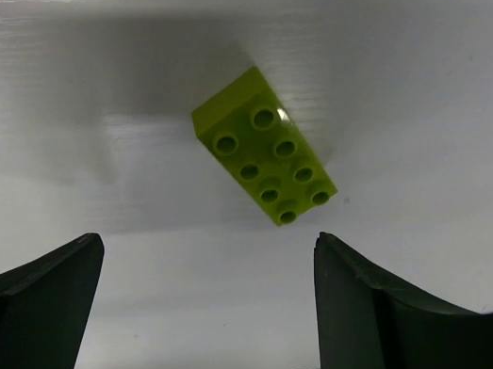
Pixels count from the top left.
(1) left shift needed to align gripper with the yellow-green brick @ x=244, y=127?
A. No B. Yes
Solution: A
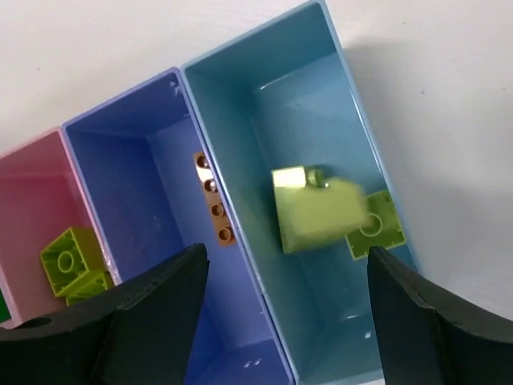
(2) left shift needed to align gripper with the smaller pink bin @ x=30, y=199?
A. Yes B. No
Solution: A
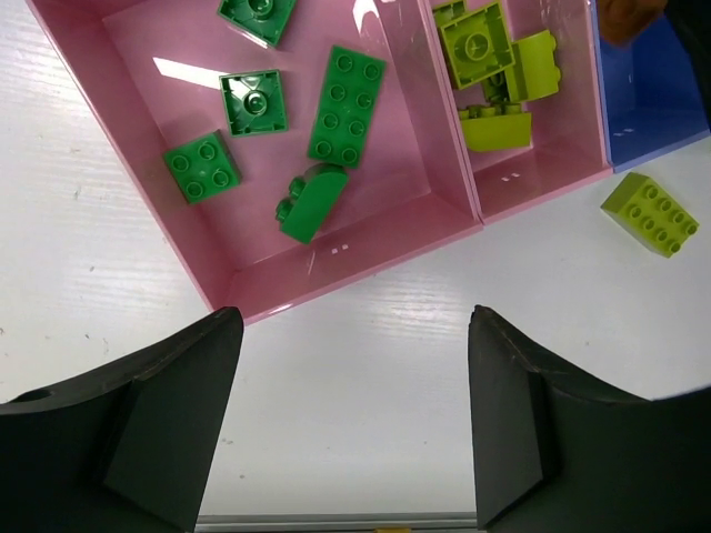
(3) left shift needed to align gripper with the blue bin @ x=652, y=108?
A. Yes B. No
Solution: B
